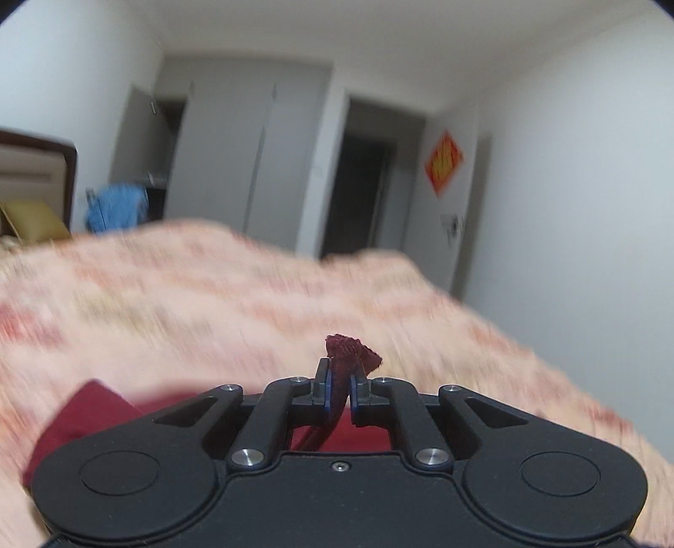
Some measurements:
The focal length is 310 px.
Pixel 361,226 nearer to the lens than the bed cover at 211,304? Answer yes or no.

no

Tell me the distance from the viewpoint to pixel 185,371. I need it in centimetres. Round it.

Pixel 185,371 appears at a camera distance of 36 cm.

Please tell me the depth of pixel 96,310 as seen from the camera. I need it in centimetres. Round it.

Looking through the camera, pixel 96,310 is about 43 cm away.

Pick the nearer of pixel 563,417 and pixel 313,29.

Looking at pixel 563,417 and pixel 313,29, what sits nearer the lens is pixel 563,417.

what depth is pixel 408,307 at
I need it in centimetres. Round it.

From the viewpoint of this photo, pixel 408,307 is 83 cm away.

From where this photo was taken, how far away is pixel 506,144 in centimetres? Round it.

Along the camera's viewing axis, pixel 506,144 is 204 cm out.

